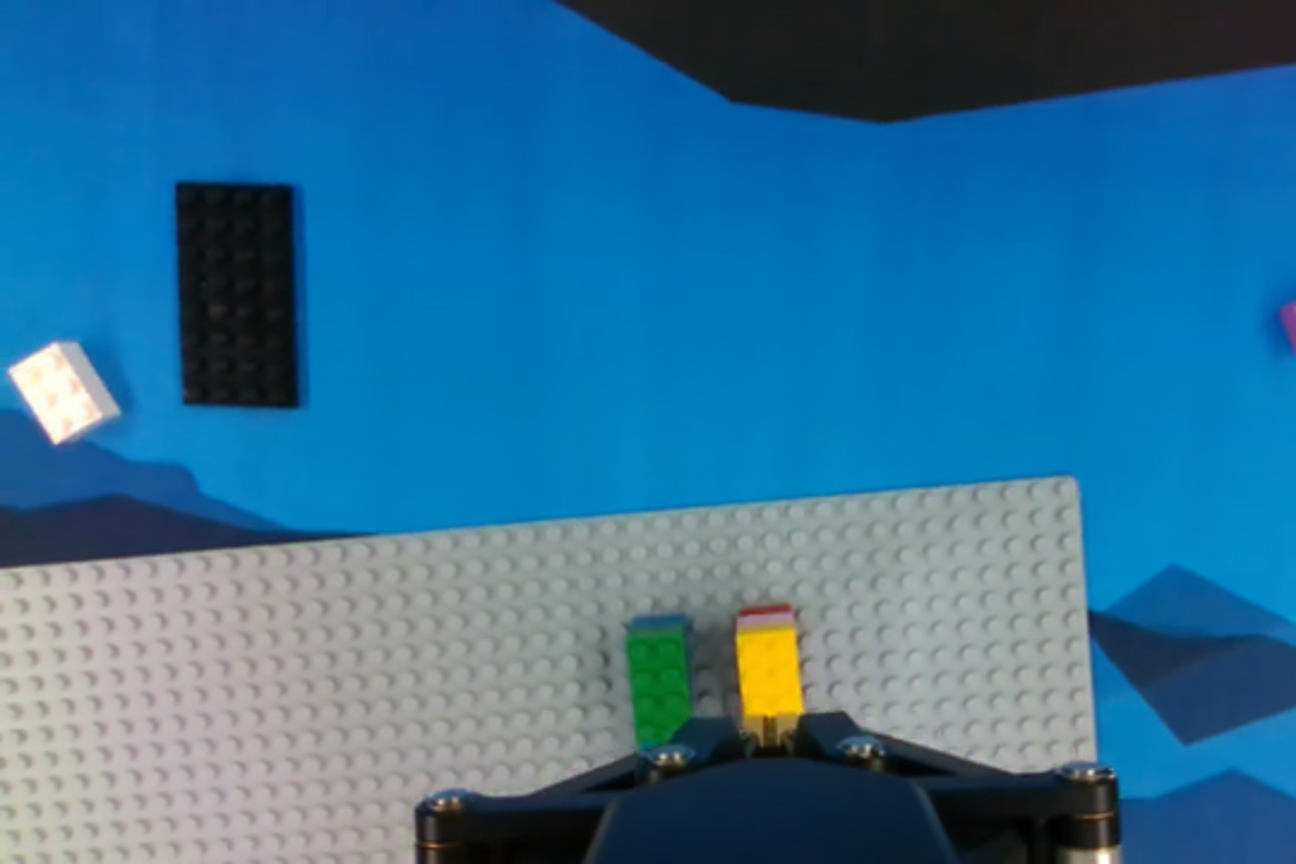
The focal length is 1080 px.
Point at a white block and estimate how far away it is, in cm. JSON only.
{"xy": [73, 404], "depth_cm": 30.5}
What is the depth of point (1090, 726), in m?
0.328
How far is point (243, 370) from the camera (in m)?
0.309
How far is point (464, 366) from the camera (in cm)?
31.4
